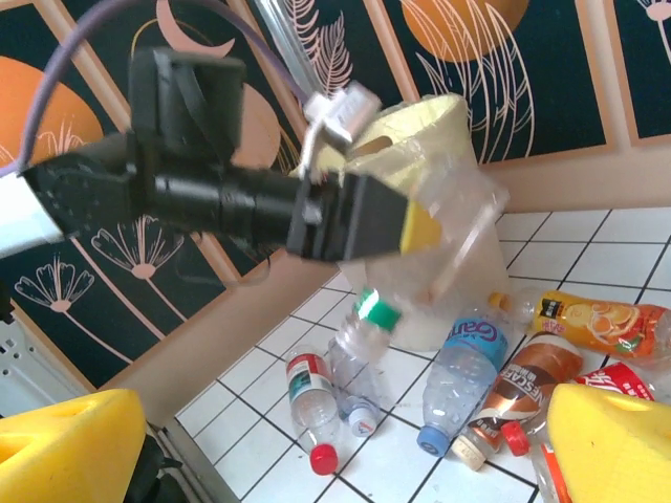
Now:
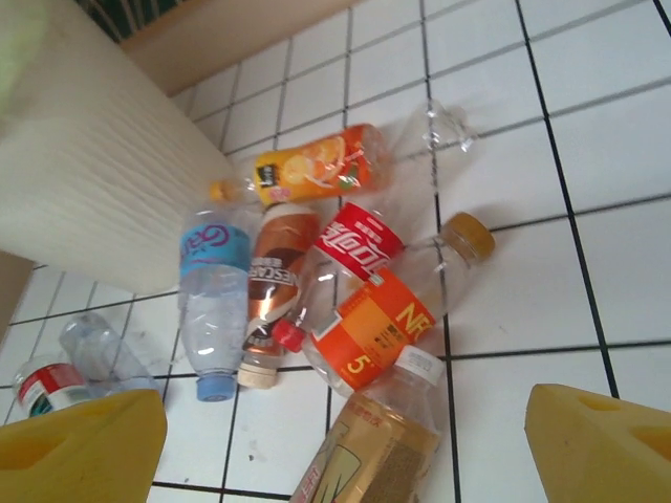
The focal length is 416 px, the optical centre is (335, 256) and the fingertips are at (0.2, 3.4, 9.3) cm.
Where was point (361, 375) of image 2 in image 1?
out of view
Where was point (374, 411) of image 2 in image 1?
out of view
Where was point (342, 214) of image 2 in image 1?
[612, 369]
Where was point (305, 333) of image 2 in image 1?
[532, 444]
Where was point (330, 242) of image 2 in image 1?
[592, 386]
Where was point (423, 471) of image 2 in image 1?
out of view
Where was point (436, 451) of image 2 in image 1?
out of view
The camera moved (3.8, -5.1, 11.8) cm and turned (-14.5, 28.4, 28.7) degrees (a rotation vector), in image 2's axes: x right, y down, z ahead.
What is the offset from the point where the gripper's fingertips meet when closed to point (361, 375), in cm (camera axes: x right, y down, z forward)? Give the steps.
Same point in image 1: out of view, so can't triangulate
Estimated depth ≈ 28.5 cm
Right of the camera = (x - centre x) * depth / focal length = (361 - 335) * 28.5 / 416 = 1.8 cm
Down from the camera = (y - centre y) * depth / focal length = (375 - 256) * 28.5 / 416 = 8.2 cm
Offset = (right, down, depth) - fingertips = (1.8, 8.2, 28.5) - (0.2, 3.4, 9.3) = (1.6, 4.8, 19.2) cm
Is that point where the fingertips would close? no
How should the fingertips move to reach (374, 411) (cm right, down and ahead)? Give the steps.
Same point in image 1: out of view, so can't triangulate
Estimated depth ≈ 25.4 cm
Right of the camera = (x - centre x) * depth / focal length = (374 - 335) * 25.4 / 416 = 2.4 cm
Down from the camera = (y - centre y) * depth / focal length = (411 - 256) * 25.4 / 416 = 9.5 cm
Offset = (right, down, depth) - fingertips = (2.4, 9.5, 25.4) - (0.2, 3.4, 9.3) = (2.2, 6.1, 16.1) cm
Is that point where the fingertips would close? no
